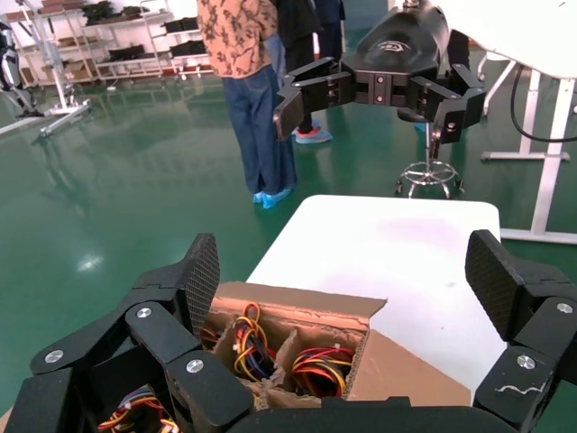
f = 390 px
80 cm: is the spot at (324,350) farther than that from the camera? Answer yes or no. No.
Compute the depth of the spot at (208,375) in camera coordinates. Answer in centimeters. ~8.5 cm.
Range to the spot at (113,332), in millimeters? ~106 mm.
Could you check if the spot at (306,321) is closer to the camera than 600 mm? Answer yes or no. Yes.
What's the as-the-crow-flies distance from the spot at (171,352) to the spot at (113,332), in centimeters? ~2.3 cm.
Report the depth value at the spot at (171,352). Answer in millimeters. ~93 mm.
